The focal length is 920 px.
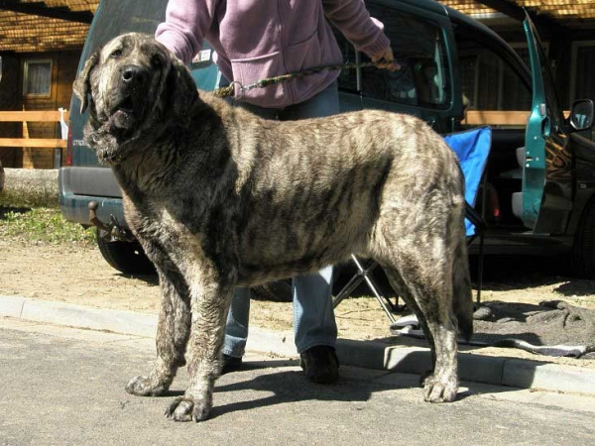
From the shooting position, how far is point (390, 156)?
462 cm

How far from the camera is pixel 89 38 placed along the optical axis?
7.74 metres

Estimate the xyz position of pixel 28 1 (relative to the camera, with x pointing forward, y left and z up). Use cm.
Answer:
(1652, 484, 398)

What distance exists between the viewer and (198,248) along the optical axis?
4223mm

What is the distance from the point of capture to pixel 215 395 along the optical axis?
4680mm

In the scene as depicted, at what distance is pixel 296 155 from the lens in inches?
179

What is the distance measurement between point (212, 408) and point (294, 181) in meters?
1.16

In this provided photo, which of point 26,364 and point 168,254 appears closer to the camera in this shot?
point 168,254

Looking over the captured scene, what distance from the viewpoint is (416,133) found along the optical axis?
4.69 m

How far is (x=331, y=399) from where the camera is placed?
15.3 ft

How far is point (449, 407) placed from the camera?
4.53 m

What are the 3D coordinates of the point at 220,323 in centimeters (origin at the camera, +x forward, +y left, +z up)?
(425, 36, -47)

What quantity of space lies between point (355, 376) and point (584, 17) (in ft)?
34.4

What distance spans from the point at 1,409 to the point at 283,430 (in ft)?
4.38

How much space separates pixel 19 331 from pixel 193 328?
2.59 m

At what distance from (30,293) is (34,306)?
682mm

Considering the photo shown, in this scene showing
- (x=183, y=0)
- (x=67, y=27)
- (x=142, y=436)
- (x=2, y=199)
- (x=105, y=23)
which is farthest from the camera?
(x=67, y=27)

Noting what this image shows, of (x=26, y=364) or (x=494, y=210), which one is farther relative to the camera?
(x=494, y=210)

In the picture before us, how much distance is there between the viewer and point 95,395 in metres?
4.62

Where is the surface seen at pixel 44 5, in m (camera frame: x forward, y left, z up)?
(16.94, 4.67, 4.01)

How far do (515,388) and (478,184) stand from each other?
2.18 metres

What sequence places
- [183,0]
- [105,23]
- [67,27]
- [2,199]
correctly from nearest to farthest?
[183,0] < [105,23] < [2,199] < [67,27]

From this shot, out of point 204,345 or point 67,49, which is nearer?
point 204,345
